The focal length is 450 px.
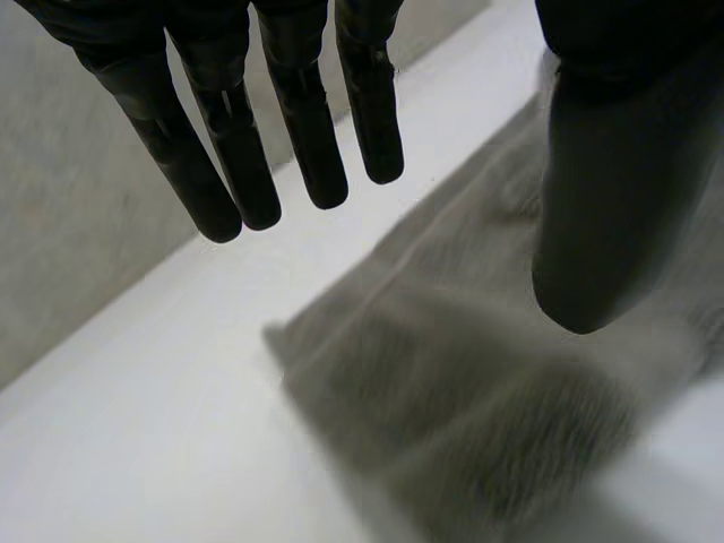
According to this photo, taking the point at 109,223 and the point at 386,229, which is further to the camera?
the point at 109,223

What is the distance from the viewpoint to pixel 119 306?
61.2cm

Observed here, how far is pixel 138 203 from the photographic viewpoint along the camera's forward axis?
2.085 feet

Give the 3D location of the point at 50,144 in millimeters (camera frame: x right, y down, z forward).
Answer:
(-407, -171, 572)

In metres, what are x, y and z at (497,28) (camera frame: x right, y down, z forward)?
(0.198, -0.364, 0.650)

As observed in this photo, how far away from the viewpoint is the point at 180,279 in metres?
0.548

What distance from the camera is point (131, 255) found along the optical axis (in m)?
0.649

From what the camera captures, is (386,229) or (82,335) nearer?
(386,229)

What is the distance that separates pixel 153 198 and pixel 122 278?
12.7 centimetres

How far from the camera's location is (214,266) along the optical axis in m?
0.512

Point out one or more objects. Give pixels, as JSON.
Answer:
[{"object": "towel", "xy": [475, 396]}]

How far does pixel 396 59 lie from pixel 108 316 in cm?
60.7

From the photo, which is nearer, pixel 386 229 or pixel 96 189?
pixel 386 229

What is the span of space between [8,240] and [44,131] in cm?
15.1

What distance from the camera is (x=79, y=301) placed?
0.633 meters

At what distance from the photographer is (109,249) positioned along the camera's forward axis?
633 mm

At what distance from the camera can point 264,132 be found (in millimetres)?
691

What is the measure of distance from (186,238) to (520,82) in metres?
0.508
